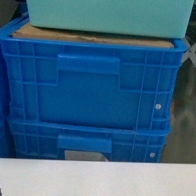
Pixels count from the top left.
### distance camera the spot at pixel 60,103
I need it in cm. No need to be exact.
It's about 52 cm away.

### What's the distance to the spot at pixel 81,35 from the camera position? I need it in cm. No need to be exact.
I'd say 56 cm.

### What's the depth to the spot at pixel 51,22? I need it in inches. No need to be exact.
The spot at pixel 51,22 sits about 22 in away.

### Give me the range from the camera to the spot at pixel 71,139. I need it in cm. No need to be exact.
It's 54 cm away.

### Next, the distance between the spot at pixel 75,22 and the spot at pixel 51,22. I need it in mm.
46 mm or so.

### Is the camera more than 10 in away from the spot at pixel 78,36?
Yes.

